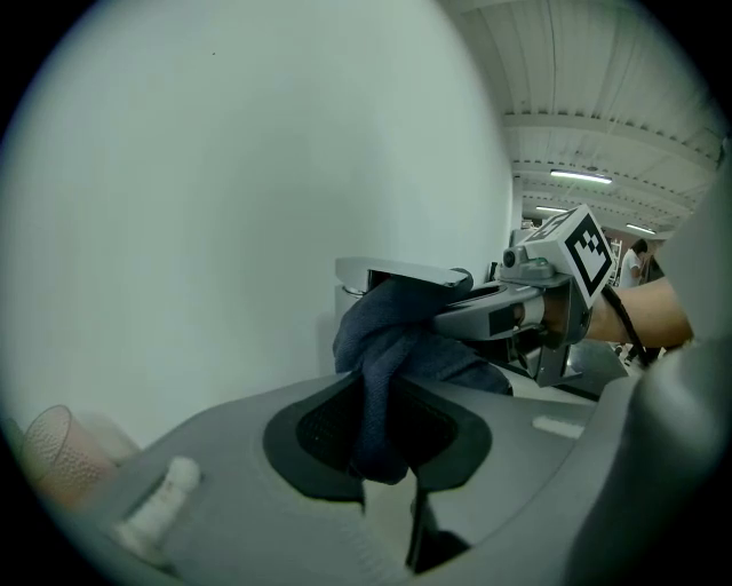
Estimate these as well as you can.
| farther of pixel x=273, y=353 and pixel x=424, y=195 | pixel x=424, y=195 |
| pixel x=355, y=238 z-depth (meters) | 0.21 |
| 3D distance between pixel x=429, y=348 and pixel x=355, y=238 (meters) | 0.16 |
| viewer distance to pixel x=440, y=204 (meters) | 0.37 |
| camera range gap pixel x=482, y=267 over pixel x=429, y=348 (meters) | 0.80 |
